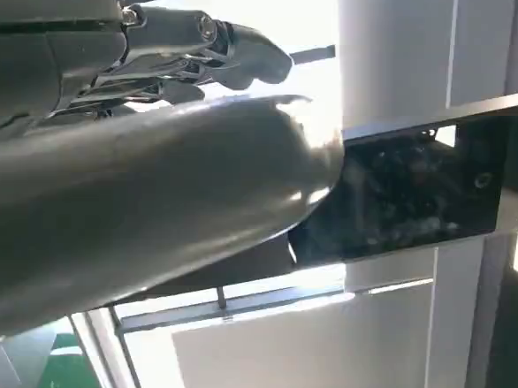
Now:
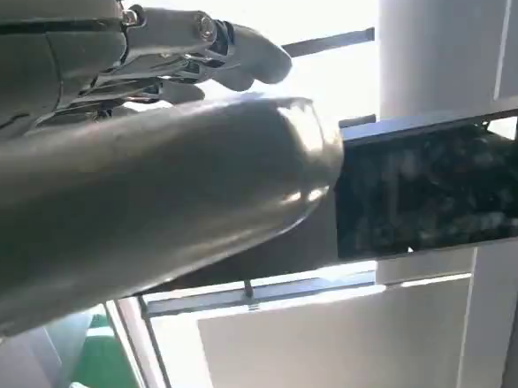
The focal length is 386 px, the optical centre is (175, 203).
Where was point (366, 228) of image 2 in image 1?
[319, 234]
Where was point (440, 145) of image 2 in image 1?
[380, 155]
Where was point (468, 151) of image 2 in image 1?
[405, 160]
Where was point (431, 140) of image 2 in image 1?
[372, 151]
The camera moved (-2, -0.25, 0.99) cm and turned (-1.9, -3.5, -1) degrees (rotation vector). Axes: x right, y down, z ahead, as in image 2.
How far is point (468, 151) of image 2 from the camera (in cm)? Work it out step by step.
Match in image 1: (405, 160)
Lens distortion: small
With the camera's turn undone = (405, 160) rotated by (1.9, 3.5, 1) degrees = (440, 149)
Shift in x = 440 - 468 = -28 px
Pixels from centre = 440 - 175 = 265 px
Depth = (focal length * move right - pixels from centre * move ahead) / shift = (386 * (-2) - 265 * 0.99) / (-28) = (-772 - 262.35) / (-28) = -1034.35 / (-28) = 36.9 cm
